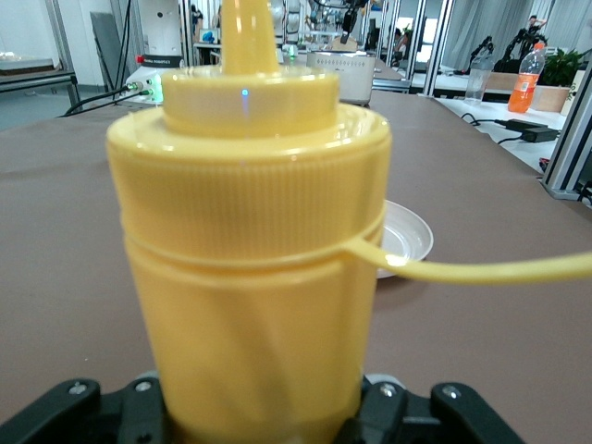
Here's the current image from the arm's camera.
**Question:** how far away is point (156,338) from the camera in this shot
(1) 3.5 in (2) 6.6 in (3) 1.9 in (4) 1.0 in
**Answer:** 1

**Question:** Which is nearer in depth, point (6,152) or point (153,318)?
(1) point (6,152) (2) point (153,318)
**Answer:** 2

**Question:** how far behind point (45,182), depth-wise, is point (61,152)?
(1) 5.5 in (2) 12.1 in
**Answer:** 1

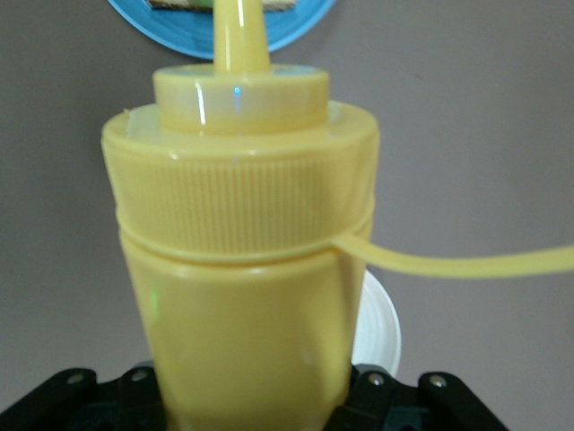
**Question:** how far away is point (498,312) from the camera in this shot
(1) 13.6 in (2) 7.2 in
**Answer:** 1

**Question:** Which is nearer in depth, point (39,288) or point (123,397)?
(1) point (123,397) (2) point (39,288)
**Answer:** 1

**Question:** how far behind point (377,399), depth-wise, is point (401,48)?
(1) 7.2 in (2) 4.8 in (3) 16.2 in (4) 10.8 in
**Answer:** 1

